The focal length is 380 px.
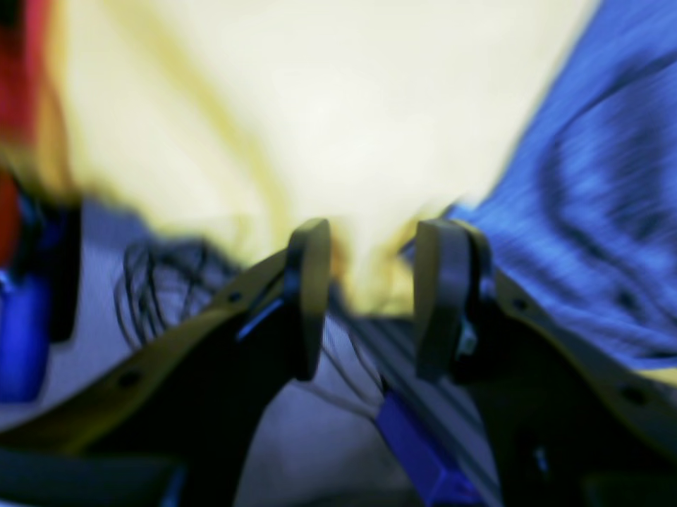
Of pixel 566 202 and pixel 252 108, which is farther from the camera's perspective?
pixel 566 202

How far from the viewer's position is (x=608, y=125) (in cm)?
17.9

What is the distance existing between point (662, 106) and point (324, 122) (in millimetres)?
186

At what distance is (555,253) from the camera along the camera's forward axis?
200 millimetres

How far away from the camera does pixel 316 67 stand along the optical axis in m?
0.13

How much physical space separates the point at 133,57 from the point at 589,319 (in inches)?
10.63

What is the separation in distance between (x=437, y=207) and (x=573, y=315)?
0.438 ft

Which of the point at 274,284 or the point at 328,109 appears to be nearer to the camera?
the point at 274,284

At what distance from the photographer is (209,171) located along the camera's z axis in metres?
0.14

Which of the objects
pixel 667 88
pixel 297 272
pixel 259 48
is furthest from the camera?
pixel 667 88

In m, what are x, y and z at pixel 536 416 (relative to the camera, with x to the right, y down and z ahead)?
(0.037, 0.031, 0.068)

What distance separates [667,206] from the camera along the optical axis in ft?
0.71

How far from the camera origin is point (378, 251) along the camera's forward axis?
0.17 metres

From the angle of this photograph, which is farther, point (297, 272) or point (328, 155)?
point (328, 155)

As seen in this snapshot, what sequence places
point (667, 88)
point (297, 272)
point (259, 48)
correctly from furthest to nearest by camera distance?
point (667, 88), point (259, 48), point (297, 272)

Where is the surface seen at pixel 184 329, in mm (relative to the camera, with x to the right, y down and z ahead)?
(-29, 15, 77)

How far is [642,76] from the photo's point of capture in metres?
0.17

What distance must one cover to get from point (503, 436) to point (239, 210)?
0.11 m

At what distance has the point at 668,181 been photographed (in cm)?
20.7

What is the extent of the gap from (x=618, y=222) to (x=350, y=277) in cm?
16.5

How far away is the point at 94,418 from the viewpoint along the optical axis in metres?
0.06

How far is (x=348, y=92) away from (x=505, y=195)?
89mm

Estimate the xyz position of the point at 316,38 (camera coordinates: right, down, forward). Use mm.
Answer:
(-7, -72, 130)
